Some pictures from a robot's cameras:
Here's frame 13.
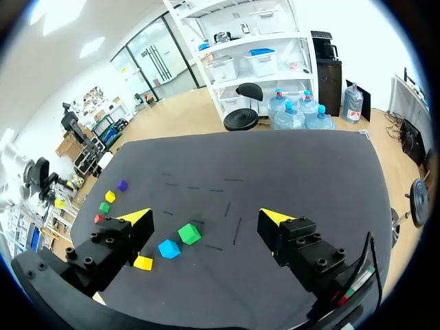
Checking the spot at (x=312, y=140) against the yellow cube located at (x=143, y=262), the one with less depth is the yellow cube located at (x=143, y=262).
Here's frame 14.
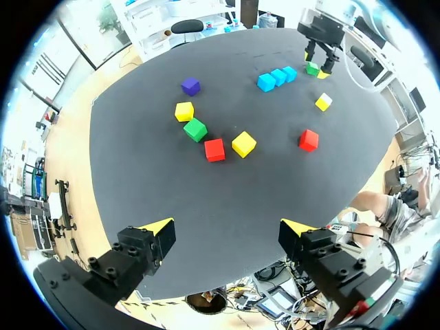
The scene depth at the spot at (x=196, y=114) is 29.1cm.
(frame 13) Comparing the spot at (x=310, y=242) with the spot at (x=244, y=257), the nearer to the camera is the spot at (x=310, y=242).
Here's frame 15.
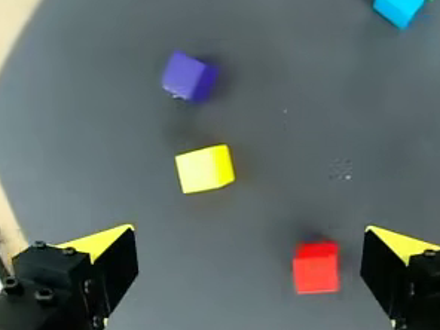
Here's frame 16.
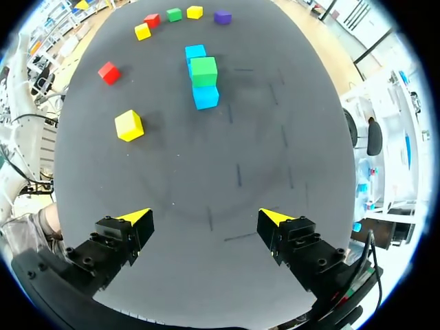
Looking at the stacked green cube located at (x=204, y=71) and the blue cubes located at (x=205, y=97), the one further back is the blue cubes.
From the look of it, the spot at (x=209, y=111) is 20.2cm from the camera.
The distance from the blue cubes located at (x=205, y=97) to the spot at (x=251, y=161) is 10.6cm.
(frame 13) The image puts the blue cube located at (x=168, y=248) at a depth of 24.3cm.
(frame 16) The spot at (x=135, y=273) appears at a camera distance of 16.9cm.
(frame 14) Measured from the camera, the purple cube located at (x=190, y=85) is 27.6cm away.
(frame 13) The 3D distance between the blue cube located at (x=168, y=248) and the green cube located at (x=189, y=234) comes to 5.4cm.
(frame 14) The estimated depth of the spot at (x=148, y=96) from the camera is 31.2cm.
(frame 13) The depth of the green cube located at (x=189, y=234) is 25.3cm.
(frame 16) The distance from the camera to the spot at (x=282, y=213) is 19.1cm.
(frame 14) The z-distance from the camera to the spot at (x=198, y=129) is 24.9cm.
